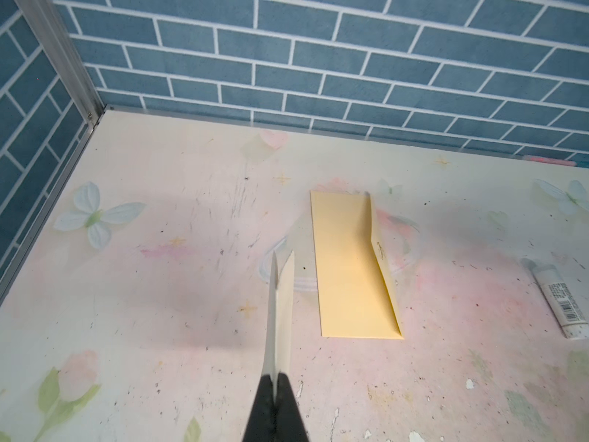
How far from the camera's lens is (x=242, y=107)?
1.668ft

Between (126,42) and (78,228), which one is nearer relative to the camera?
(78,228)

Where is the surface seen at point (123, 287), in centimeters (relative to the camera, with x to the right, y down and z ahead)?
(-22.1, 7.9, 29.4)

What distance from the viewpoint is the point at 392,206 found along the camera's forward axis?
447 millimetres

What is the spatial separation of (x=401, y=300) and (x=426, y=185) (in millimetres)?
231

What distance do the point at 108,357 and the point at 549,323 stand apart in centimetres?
59.0

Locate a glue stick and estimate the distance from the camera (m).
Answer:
(558, 302), 0.382 m

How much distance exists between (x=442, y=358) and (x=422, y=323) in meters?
0.04

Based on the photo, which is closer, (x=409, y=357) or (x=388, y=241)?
(x=409, y=357)

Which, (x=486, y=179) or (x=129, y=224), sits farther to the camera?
(x=486, y=179)

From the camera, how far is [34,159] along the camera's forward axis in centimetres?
36.4

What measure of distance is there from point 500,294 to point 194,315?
443mm

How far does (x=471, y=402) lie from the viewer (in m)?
0.30

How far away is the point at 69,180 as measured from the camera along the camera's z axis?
35.9cm

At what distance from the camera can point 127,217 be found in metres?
0.34

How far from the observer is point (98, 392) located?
0.766 feet

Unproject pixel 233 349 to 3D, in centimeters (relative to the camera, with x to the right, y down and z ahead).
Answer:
(-7.3, 14.4, 28.1)

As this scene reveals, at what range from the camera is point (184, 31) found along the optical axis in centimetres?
40.4
